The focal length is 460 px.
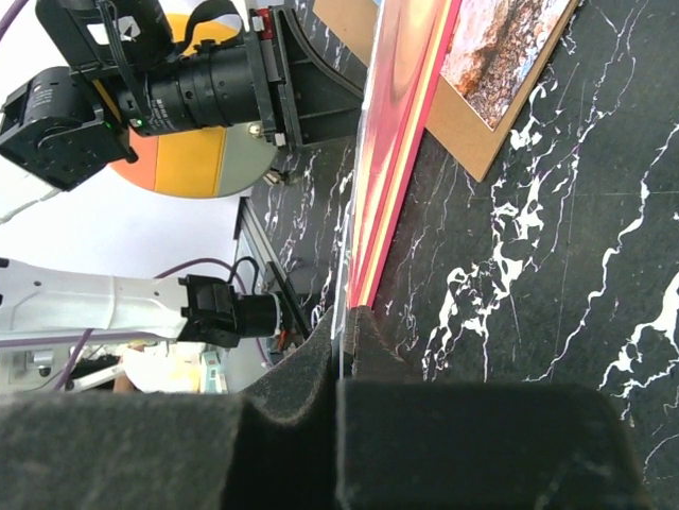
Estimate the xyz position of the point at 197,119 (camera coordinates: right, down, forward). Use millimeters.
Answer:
(-108, -104, 361)

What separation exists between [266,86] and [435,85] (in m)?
0.129

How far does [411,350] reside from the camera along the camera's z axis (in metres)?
0.387

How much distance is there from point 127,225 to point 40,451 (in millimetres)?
897

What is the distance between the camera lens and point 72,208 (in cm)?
80.4

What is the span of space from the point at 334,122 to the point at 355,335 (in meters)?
0.284

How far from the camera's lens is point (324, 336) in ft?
0.365

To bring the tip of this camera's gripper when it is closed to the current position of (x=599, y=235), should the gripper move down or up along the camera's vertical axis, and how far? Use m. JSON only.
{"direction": "up", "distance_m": 0.030}

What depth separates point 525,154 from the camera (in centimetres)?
27.9

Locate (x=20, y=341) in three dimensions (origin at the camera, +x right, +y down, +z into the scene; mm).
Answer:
(-375, 102, 565)

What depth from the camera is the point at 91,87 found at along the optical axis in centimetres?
33.7

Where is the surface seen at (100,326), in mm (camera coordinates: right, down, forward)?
(-273, 83, 545)

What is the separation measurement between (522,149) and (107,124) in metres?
0.289

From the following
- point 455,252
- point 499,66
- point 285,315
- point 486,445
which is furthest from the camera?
point 285,315

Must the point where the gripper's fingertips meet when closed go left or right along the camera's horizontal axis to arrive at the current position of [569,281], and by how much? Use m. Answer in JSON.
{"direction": "right", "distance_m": 0.126}

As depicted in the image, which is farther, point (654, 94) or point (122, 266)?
point (122, 266)

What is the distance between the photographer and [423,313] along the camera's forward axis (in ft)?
1.220

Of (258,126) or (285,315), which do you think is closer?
(258,126)

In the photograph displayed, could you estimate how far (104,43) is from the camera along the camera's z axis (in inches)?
12.74

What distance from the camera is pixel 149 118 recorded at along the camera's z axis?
35.8cm

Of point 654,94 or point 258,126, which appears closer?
point 654,94

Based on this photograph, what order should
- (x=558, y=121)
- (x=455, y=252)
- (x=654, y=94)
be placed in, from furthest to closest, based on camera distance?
(x=455, y=252), (x=558, y=121), (x=654, y=94)

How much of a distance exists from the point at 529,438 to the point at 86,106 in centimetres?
38.9

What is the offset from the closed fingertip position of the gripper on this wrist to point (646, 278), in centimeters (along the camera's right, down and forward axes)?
(14.4, -0.8, 6.0)

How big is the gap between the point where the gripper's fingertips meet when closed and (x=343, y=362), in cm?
5.6

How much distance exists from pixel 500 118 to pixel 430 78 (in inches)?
3.20

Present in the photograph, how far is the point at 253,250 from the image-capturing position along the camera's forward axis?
0.850 meters
